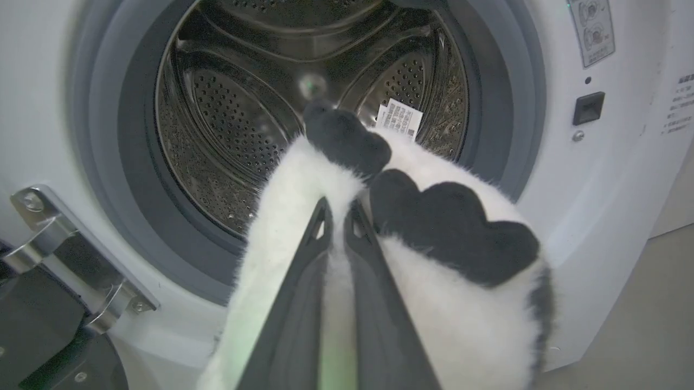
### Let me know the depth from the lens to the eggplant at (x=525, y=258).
No eggplant in view, so I can't say.

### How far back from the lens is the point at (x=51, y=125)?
15.9 cm.

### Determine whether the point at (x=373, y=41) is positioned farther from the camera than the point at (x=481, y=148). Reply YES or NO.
YES.

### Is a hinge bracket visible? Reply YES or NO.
YES.

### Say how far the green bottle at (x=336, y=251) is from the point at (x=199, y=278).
I don't see the green bottle anywhere in the frame.

